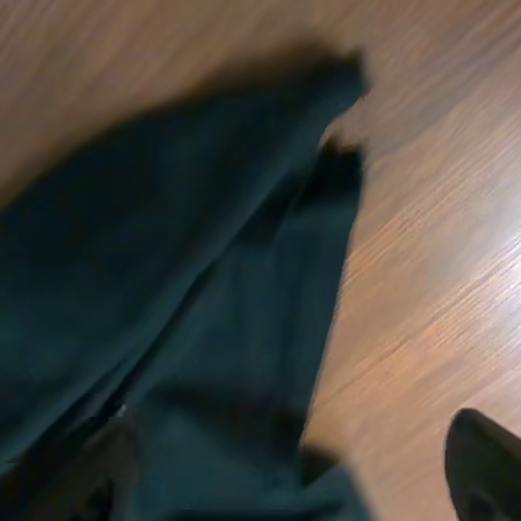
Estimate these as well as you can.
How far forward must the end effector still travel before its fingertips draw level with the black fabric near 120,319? 15.4 centimetres
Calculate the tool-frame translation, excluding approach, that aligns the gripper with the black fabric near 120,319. 9.6 centimetres left and 7.0 centimetres down
